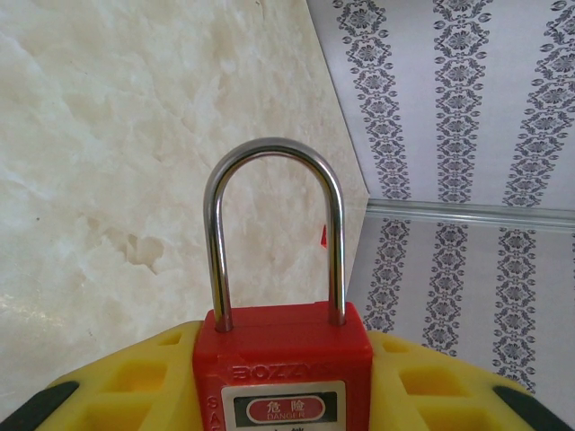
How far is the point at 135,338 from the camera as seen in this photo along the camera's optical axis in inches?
11.12

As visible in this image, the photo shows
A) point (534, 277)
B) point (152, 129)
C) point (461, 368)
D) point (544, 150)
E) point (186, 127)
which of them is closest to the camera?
point (461, 368)

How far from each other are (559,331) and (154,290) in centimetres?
76.9

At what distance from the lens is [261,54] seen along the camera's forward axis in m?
0.413

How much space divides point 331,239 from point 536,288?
0.839 meters

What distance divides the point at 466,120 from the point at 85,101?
61.2 cm

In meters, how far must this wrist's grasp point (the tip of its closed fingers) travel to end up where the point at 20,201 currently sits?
0.190

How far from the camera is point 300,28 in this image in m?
0.496

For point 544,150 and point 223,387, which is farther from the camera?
point 544,150

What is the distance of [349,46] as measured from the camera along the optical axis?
1.831 feet

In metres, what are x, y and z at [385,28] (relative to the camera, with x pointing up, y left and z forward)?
(0.280, -0.154, 0.515)

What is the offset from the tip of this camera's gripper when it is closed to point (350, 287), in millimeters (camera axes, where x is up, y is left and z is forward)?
(-138, -171, 784)

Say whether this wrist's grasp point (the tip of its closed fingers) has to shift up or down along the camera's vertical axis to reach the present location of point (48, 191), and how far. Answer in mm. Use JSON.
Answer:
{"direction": "up", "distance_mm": 51}

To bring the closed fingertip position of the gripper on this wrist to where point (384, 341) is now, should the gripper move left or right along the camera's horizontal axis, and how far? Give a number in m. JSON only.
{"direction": "right", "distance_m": 0.023}

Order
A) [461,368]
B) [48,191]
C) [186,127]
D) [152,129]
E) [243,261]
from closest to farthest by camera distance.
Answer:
1. [461,368]
2. [48,191]
3. [152,129]
4. [186,127]
5. [243,261]

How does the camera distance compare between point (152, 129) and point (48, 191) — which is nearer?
point (48, 191)

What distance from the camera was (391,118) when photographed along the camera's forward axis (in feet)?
2.204

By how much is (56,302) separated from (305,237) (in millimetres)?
394

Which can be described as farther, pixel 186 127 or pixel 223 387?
pixel 186 127

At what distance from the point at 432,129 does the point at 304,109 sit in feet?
0.945

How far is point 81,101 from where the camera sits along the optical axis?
228 mm

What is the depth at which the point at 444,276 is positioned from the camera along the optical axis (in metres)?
0.811

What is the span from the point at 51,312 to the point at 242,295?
0.730 feet

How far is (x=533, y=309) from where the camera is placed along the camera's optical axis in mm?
714

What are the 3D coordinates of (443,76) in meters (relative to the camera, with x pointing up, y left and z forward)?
(0.226, -0.258, 0.560)

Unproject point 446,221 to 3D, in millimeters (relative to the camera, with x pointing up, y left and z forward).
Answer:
(-7, -405, 866)

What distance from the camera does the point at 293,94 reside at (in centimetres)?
49.3
